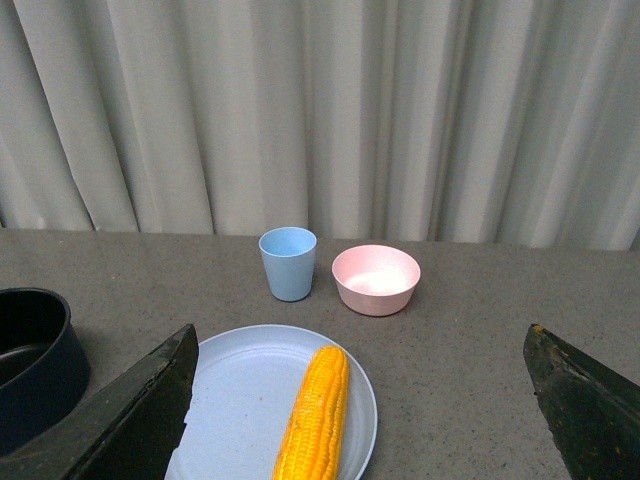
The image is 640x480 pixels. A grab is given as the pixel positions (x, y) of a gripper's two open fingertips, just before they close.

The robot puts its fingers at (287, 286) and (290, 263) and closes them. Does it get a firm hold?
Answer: Yes

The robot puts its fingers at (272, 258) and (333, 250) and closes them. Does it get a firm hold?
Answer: No

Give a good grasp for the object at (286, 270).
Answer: [[256, 273], [323, 267]]

